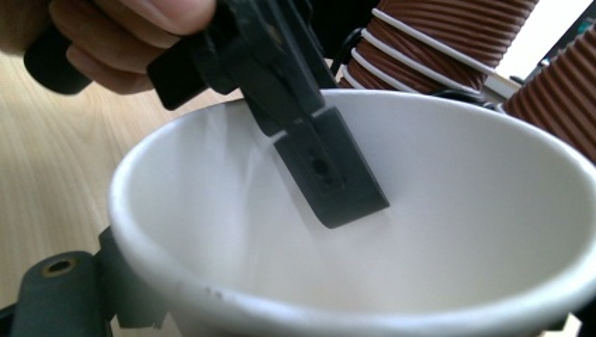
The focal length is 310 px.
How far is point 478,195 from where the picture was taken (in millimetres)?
84

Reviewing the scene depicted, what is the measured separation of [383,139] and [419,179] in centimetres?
1.8

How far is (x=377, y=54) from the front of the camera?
186 mm

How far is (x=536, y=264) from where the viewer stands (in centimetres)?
6.4

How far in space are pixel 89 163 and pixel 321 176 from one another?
0.176 m

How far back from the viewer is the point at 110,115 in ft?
0.773

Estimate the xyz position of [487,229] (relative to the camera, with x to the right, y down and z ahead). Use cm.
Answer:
(5.0, 1.6, 8.0)

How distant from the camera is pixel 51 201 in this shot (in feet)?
0.535

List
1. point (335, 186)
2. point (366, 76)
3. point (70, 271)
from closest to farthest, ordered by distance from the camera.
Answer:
point (70, 271), point (335, 186), point (366, 76)

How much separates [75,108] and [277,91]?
227 millimetres

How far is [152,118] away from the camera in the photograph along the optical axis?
0.253m

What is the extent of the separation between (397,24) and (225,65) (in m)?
0.142

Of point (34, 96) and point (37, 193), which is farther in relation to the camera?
point (34, 96)

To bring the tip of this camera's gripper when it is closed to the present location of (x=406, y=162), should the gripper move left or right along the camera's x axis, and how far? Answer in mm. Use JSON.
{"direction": "right", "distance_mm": 27}

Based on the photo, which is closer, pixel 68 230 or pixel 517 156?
pixel 517 156

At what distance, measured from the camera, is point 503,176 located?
0.261ft

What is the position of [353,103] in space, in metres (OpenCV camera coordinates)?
(0.020, -0.023, 0.107)

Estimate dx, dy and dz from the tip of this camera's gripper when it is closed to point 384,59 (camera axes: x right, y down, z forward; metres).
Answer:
(0.043, -0.071, 0.069)

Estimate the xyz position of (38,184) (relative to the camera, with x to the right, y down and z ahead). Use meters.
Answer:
(-0.143, 0.009, 0.168)

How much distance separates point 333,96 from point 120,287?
3.35 inches

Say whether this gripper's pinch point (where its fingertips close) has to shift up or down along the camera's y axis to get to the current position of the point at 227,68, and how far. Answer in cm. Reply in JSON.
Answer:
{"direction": "up", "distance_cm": 2.9}

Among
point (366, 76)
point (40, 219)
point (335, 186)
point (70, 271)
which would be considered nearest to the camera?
point (70, 271)

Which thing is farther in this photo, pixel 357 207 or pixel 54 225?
pixel 54 225

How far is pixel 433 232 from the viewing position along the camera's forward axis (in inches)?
3.62

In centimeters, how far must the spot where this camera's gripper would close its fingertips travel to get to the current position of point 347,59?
13.7

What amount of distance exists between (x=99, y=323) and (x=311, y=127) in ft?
0.193

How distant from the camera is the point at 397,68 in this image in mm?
176
